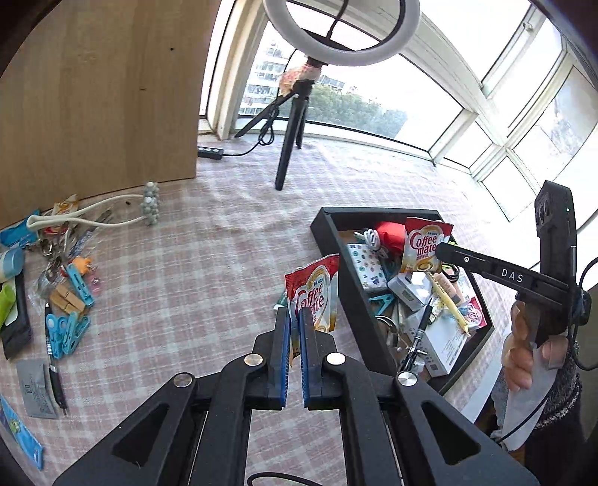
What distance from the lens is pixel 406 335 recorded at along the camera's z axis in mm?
304

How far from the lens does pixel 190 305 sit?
9.30 inches

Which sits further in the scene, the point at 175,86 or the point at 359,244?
the point at 359,244

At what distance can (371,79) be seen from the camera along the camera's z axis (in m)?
0.44

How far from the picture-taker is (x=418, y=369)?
0.25 meters

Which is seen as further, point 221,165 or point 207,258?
point 221,165

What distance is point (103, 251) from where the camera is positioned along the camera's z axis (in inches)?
8.69

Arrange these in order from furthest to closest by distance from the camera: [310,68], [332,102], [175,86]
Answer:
[332,102], [310,68], [175,86]

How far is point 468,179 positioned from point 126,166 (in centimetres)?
151.4

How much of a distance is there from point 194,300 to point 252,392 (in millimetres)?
205

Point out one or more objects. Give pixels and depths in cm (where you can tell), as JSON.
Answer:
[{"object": "pink checked tablecloth", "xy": [209, 269], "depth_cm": 26.7}, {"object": "black tray", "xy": [329, 232], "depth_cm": 30.7}, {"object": "black tripod", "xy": [302, 89], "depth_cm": 29.3}, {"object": "Coffee mate sachet", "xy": [316, 288]}, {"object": "wooden board", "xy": [97, 93]}]

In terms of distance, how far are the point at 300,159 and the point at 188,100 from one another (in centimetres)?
26.6

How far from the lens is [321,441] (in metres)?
0.20

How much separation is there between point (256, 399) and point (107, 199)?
331 mm

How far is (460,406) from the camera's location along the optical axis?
0.904 ft

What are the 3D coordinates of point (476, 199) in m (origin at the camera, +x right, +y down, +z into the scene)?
(0.929, -0.281, 0.885)

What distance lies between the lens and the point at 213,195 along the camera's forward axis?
32.4cm

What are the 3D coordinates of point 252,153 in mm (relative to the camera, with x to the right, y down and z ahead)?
(-84, -195, 409)
